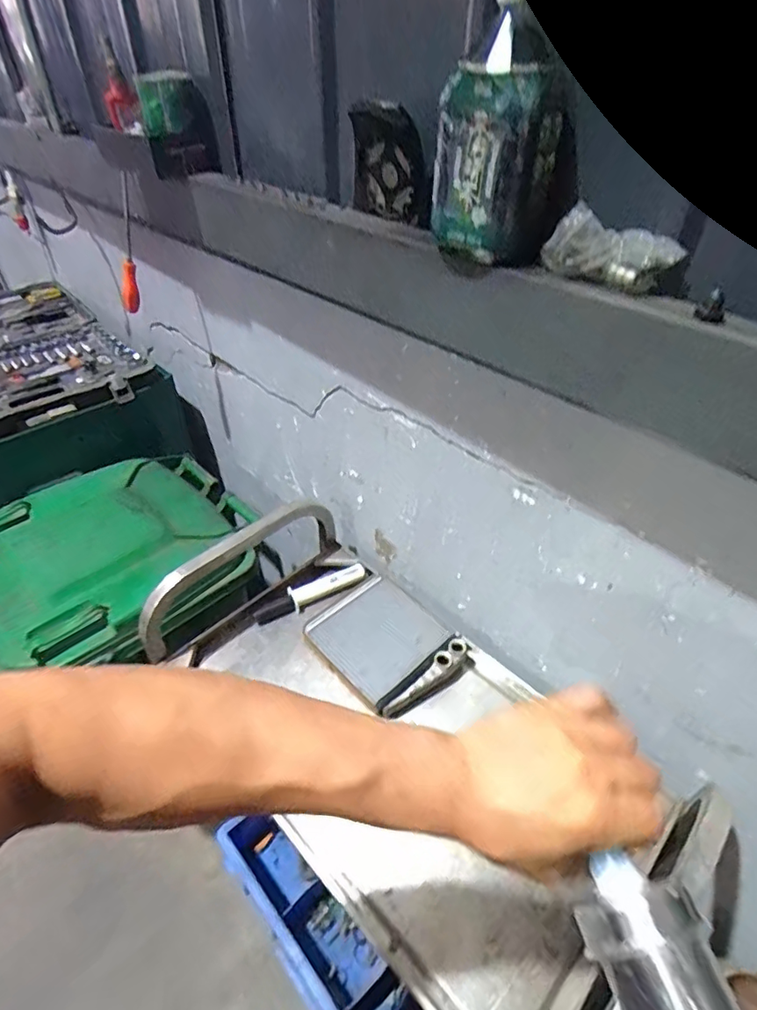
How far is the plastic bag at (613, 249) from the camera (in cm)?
45.4
